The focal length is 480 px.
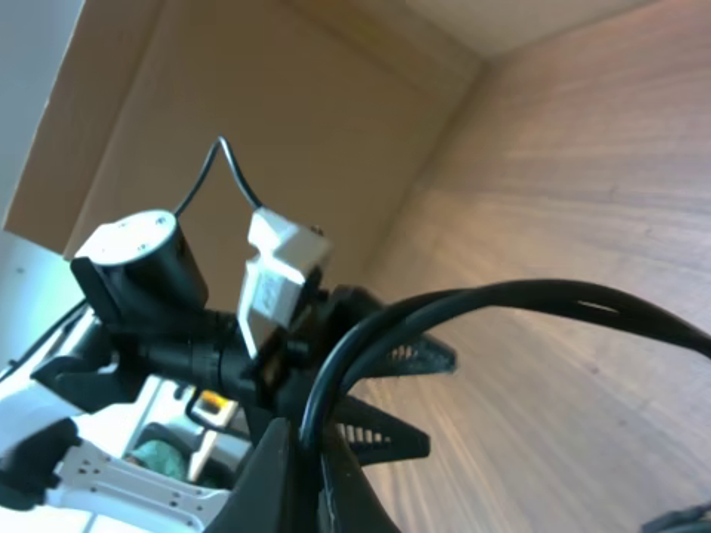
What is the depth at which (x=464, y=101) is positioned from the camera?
38.67 inches

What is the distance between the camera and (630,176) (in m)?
0.48

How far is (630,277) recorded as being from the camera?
426mm

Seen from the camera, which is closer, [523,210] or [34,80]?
[523,210]

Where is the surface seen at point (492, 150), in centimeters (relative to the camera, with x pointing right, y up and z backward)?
(21.1, 18.1, -77.2)

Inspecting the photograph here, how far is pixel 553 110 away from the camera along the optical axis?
664 mm

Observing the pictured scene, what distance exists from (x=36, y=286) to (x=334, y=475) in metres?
2.62

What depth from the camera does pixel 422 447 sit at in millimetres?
240

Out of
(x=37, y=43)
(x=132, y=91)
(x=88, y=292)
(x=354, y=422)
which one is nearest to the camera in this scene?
(x=354, y=422)

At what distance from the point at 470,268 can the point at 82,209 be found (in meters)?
0.81

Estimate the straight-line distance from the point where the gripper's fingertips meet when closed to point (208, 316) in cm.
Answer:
23.3

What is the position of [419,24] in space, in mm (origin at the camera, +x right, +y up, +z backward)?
(126, 483, -969)

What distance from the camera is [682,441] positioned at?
32.8 cm

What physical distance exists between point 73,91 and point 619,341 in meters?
1.01

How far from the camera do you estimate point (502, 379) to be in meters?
0.50

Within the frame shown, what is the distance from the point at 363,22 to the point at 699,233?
0.77 metres

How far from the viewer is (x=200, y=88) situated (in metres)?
0.94

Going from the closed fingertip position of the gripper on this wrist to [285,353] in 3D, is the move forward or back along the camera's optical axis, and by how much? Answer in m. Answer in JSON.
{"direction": "forward", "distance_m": 0.179}

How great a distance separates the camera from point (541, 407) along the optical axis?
44.2cm

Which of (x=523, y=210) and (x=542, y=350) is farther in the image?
(x=523, y=210)

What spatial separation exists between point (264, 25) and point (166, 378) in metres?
0.83

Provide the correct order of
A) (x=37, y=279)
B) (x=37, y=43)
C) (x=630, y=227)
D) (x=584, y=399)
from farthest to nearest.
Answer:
(x=37, y=279) → (x=37, y=43) → (x=630, y=227) → (x=584, y=399)

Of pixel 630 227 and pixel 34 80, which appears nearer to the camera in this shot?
pixel 630 227

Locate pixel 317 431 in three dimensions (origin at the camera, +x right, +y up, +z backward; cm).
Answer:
(-0.7, -3.0, -8.6)

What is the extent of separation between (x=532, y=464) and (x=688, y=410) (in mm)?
132

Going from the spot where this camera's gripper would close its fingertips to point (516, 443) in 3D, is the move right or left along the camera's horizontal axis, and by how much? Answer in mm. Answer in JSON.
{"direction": "right", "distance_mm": 153}

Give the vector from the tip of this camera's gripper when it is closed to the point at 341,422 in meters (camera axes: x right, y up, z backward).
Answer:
(0.002, -0.044, -0.147)
